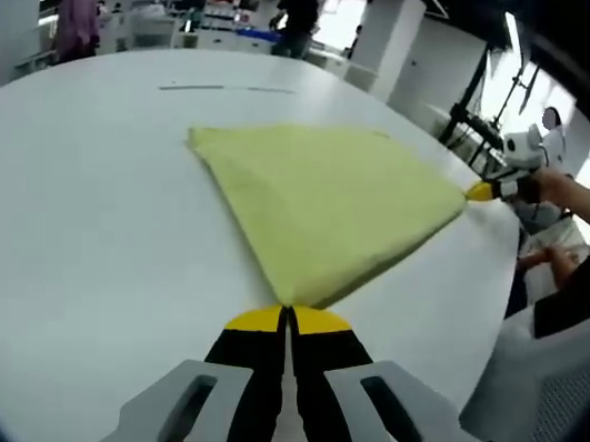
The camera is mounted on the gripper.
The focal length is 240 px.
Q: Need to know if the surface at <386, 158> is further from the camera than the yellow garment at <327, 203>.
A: Yes.
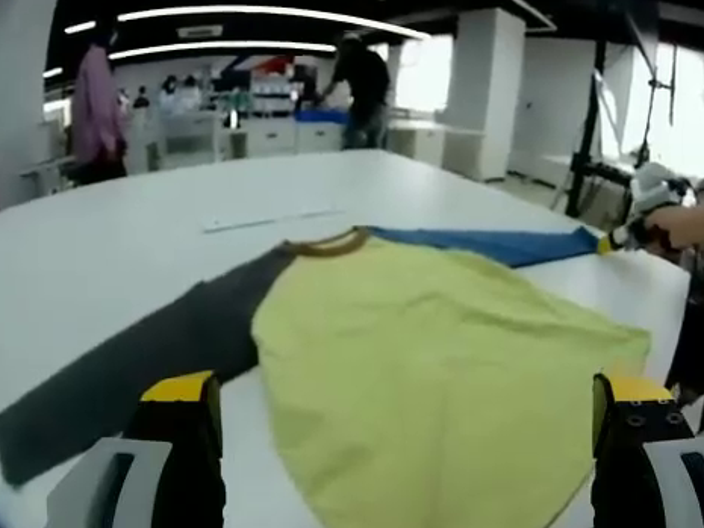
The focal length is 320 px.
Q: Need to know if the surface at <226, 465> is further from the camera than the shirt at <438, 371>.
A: No.
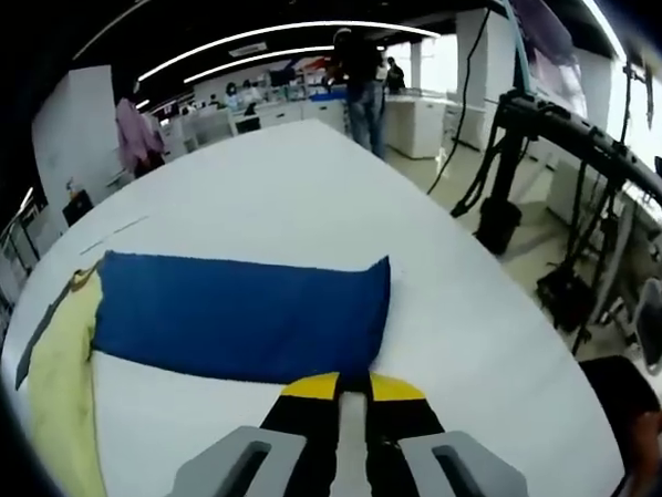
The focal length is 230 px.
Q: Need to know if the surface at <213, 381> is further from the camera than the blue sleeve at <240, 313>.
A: No.
